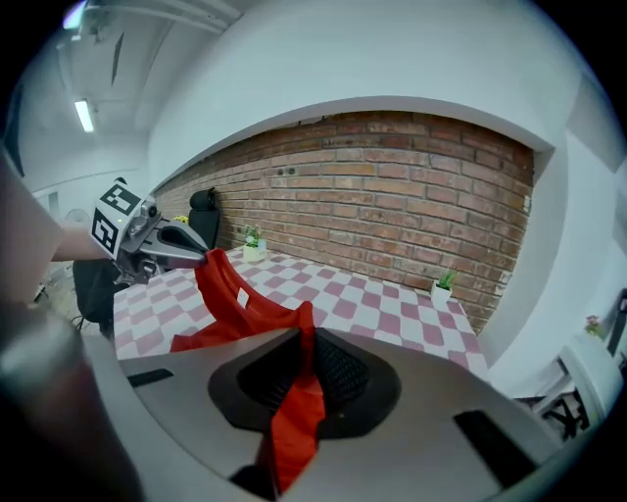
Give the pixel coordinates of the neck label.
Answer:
(243, 298)

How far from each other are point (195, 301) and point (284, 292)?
30.0 centimetres

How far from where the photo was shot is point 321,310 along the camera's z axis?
1.382 ft

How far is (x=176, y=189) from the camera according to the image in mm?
1494

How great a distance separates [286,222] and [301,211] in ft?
0.355

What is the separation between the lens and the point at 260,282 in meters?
0.540

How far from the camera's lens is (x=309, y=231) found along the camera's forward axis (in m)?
0.716

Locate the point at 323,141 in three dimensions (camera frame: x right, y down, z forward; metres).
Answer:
(0.064, -0.495, 0.545)

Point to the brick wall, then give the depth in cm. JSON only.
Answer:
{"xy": [411, 217], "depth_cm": 47.9}

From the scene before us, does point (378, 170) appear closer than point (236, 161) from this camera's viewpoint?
Yes

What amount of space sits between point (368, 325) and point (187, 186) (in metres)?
2.013

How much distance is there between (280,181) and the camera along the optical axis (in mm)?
711

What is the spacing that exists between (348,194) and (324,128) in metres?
0.315

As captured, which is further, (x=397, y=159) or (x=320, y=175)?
(x=320, y=175)

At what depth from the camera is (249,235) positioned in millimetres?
673

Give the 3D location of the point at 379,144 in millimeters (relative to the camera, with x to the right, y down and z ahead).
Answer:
(267, -421, 450)

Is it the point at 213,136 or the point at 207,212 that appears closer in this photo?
the point at 213,136

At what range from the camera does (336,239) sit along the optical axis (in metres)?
0.658

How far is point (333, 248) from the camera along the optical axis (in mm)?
677
